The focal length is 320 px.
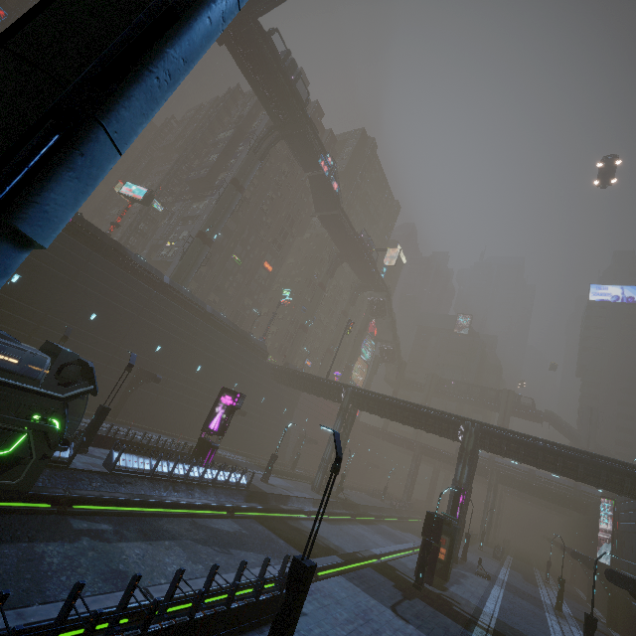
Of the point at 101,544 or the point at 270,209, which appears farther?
the point at 270,209

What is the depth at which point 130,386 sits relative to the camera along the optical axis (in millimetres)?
29547

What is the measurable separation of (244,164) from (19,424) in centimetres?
4065

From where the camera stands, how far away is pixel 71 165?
2.08 metres

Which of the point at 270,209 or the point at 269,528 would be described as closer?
the point at 269,528

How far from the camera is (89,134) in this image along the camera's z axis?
2.13 meters

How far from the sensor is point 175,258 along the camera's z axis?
43750 mm

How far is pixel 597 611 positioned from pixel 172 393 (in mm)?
52330

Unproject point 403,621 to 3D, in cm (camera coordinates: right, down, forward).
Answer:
(355, 1253, 1312)

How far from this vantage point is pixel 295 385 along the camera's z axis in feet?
140

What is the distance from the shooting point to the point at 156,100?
2.55 metres

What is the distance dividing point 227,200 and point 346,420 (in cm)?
3210

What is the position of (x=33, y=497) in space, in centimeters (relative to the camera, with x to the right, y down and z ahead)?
(-1076, 678, 1202)

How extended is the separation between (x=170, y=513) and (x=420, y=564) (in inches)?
553

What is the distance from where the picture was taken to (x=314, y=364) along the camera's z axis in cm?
7244

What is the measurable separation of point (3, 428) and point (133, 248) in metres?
47.1

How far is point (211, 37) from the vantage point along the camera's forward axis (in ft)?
9.38

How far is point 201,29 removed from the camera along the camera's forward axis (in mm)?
2709

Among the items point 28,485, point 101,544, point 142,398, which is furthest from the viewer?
point 142,398

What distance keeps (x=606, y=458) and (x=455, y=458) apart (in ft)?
126

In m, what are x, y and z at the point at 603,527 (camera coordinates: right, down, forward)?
(34.51, 25.26, 38.41)

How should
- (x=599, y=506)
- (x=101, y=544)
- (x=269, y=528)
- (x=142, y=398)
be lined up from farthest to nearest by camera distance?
1. (x=599, y=506)
2. (x=142, y=398)
3. (x=269, y=528)
4. (x=101, y=544)

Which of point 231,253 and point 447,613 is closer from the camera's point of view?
point 447,613
